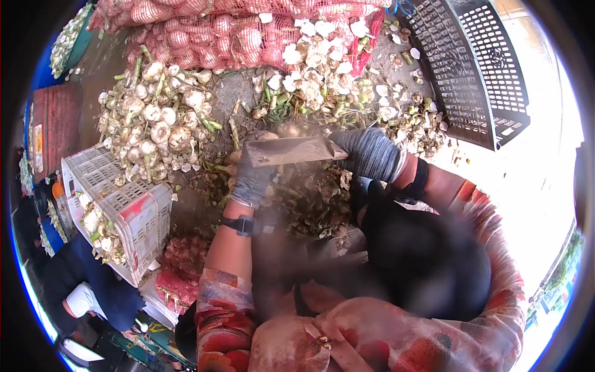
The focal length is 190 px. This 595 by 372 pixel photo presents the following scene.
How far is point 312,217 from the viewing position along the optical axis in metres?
0.540

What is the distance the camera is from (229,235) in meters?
0.307

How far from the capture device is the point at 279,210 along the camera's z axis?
530mm

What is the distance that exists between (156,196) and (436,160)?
906 millimetres

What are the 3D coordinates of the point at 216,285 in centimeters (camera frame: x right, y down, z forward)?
(-13.2, 15.4, 25.8)

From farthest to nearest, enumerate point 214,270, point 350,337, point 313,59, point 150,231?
1. point 150,231
2. point 313,59
3. point 214,270
4. point 350,337

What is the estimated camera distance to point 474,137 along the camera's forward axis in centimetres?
32.0

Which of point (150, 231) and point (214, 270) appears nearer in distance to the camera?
point (214, 270)

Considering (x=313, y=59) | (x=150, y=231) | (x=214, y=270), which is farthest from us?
(x=150, y=231)

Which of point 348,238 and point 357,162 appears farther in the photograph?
point 348,238

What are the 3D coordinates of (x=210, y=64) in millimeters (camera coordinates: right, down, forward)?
(-209, -296, 343)

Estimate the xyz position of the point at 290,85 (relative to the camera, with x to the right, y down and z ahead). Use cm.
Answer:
(-2.1, -24.8, 40.7)

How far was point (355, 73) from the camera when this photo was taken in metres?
0.376

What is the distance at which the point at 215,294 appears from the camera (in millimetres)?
253

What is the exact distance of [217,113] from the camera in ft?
1.563

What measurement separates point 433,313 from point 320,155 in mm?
426

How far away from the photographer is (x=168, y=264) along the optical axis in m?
0.600

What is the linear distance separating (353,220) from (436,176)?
0.957 ft

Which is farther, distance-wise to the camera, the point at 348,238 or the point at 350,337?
the point at 348,238

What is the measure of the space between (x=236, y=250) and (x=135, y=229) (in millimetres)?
380

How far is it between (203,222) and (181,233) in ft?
0.484

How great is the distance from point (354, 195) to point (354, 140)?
0.230 meters

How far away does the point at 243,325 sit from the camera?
234 millimetres
